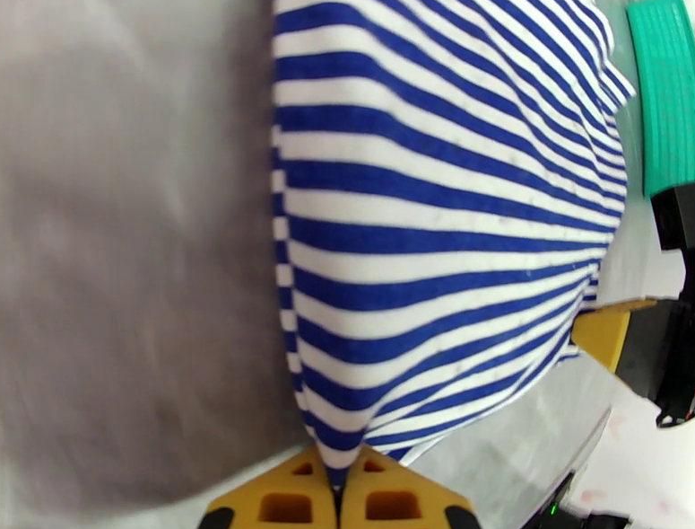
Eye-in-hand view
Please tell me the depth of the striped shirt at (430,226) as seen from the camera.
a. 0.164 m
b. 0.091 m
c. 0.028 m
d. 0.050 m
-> b. 0.091 m
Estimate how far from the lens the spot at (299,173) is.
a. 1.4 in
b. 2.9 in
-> b. 2.9 in
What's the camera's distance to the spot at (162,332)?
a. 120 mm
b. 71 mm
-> b. 71 mm
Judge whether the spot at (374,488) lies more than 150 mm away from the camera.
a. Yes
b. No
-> b. No
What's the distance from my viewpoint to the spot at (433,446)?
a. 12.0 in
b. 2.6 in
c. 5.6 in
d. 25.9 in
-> c. 5.6 in
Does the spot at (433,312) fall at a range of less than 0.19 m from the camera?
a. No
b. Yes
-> b. Yes
